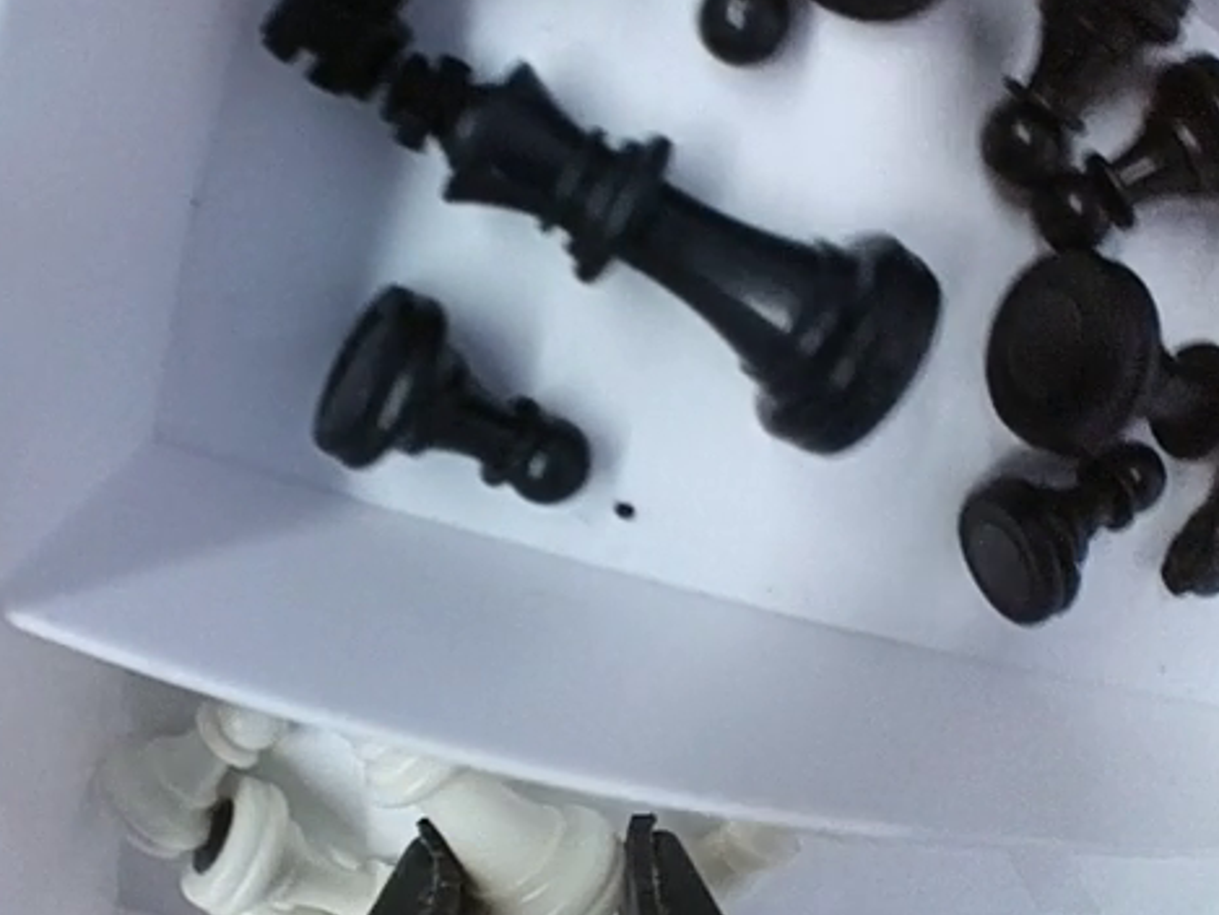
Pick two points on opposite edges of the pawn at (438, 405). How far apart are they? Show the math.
Physical size: about 2.4 cm
Edges: (339, 360), (587, 474)
Size in the image = sqrt((587 - 339)^2 + (474 - 360)^2) = 273 px
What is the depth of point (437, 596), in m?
0.075
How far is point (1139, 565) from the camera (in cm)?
9.0
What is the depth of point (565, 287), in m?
0.077
